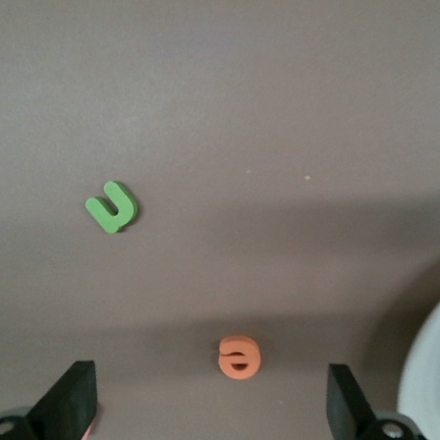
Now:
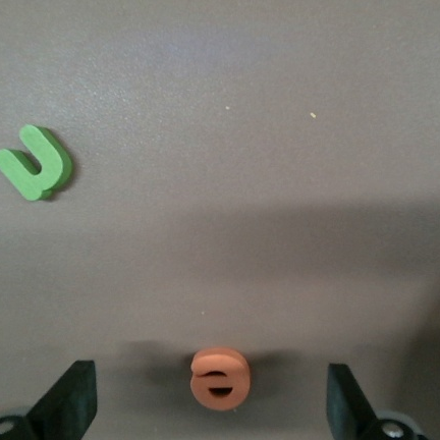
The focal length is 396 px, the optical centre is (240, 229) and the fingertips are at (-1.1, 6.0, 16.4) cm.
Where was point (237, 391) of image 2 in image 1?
[251, 365]
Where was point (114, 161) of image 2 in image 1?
[168, 204]
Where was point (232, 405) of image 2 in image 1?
[247, 376]
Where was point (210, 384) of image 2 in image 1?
[232, 361]
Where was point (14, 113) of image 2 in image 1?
[98, 172]
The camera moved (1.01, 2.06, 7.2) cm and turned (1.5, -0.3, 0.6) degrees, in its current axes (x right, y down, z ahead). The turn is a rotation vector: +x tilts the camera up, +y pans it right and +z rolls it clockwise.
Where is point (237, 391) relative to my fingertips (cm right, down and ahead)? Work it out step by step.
Same point in image 1: (251, 365)
Lens distortion: small
Corrected for the turn = (251, 365) rotated by (-1.5, 0.3, -0.6) degrees = (255, 377)
Shift in x = 255 - 237 = 18 px
Pixels from centre = 255 - 240 = 15 px
Depth = (focal length · move right - pixels from centre · move ahead) / shift = (396 · 1.01 - 15 · 7.2) / 18 = (399.96 - 108) / 18 = 291.96 / 18 = 16.2 cm
Right of the camera = (x - centre x) · depth / focal length = (237 - 240) · 16.2 / 396 = -0.1 cm
Down from the camera = (y - centre y) · depth / focal length = (391 - 229) · 16.2 / 396 = 6.6 cm
Offset = (right, down, depth) - fingertips = (-0.1, 6.6, 16.2) - (-1.1, 6.0, 16.4) = (1.0, 0.6, -0.2) cm
Is that point where the fingertips would close? yes
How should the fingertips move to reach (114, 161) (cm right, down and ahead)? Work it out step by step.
Same point in image 1: (168, 204)
Lens distortion: small
Corrected for the turn = (168, 204) rotated by (-1.5, 0.3, -0.6) degrees = (170, 215)
Shift in x = 170 - 114 = 56 px
Pixels from centre = 170 - 240 = -70 px
Depth = (focal length · move right - pixels from centre · move ahead) / shift = (396 · 1.01 - (-70) · 7.2) / 56 = (399.96 - (-504)) / 56 = 903.96 / 56 = 16.1 cm
Right of the camera = (x - centre x) · depth / focal length = (114 - 240) · 16.1 / 396 = -5.1 cm
Down from the camera = (y - centre y) · depth / focal length = (161 - 229) · 16.1 / 396 = -2.8 cm
Offset = (right, down, depth) - fingertips = (-5.1, -2.8, 16.1) - (-1.1, 6.0, 16.4) = (-4.0, -8.8, -0.3) cm
Is that point where the fingertips would close? no
